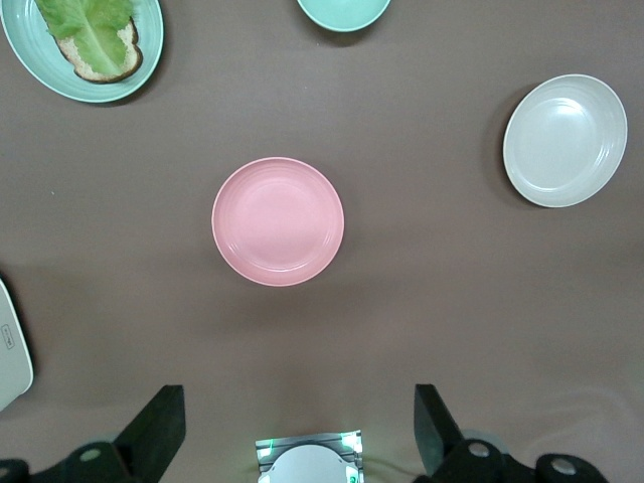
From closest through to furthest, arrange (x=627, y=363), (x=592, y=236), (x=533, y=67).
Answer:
(x=533, y=67)
(x=592, y=236)
(x=627, y=363)

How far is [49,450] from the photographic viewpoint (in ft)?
2.249

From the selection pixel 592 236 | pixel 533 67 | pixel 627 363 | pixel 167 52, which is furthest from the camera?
pixel 627 363

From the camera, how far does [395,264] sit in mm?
643

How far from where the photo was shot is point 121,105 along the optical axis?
55.3 centimetres

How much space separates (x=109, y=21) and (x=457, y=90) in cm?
48.9

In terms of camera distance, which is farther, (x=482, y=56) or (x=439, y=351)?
(x=439, y=351)

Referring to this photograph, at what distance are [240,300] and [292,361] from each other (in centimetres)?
14.2

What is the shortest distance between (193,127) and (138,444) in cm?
52.8

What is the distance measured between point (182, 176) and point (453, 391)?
1.960 feet

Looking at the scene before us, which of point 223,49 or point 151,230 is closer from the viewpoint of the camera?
point 223,49

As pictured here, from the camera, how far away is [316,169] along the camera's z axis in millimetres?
597

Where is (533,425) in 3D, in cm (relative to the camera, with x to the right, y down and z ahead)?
(40.2, 34.5, 74.5)

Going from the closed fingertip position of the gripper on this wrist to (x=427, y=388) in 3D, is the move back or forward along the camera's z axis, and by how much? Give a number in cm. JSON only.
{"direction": "back", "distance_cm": 2.2}

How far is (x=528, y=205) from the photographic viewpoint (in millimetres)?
634

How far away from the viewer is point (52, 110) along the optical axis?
0.548 m

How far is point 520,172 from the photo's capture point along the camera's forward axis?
609 millimetres

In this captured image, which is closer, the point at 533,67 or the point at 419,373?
the point at 533,67

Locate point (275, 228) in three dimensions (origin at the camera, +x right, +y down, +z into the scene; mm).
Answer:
(-78, -27, 612)

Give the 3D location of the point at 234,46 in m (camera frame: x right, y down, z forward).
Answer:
(-0.127, -0.280, 0.544)

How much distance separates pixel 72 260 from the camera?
23.77 inches

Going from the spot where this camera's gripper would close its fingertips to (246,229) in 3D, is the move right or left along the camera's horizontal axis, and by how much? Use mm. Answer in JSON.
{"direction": "left", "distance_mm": 113}

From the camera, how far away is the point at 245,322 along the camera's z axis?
0.651 metres

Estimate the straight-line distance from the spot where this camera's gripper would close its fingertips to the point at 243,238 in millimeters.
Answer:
469

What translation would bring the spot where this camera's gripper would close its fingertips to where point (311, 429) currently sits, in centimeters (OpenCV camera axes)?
(-1.5, 27.4, 54.7)

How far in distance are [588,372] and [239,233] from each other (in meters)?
0.685

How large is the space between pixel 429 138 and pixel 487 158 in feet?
0.329
